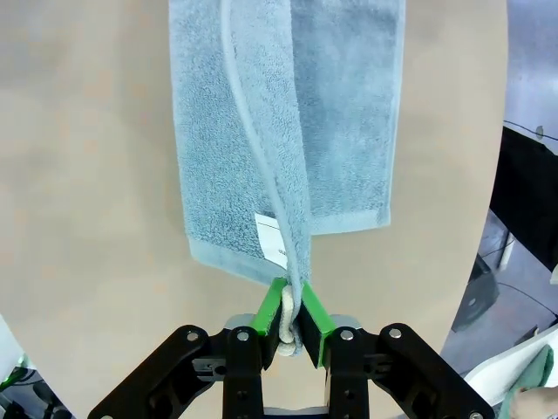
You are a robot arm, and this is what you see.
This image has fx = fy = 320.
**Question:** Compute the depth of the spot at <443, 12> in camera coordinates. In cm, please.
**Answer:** 20.8cm

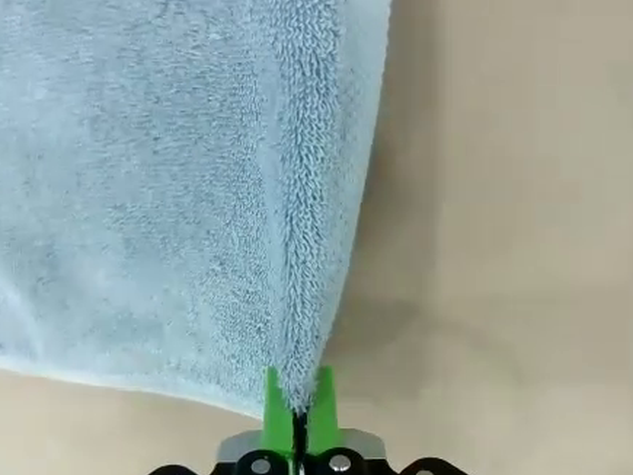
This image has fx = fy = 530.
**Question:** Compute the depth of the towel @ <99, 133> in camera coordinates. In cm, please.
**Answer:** 15.5cm

